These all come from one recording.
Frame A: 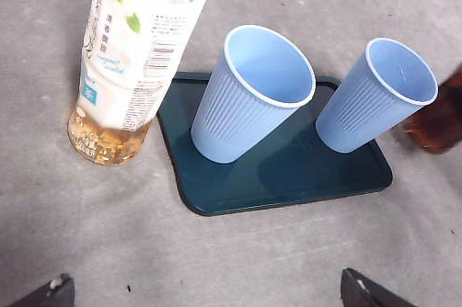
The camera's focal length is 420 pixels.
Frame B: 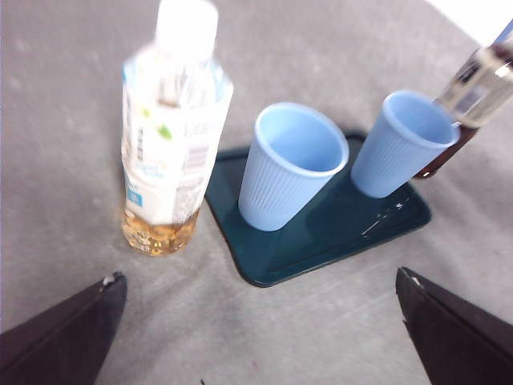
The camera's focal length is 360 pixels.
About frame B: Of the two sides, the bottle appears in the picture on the left.
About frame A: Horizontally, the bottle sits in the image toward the left.
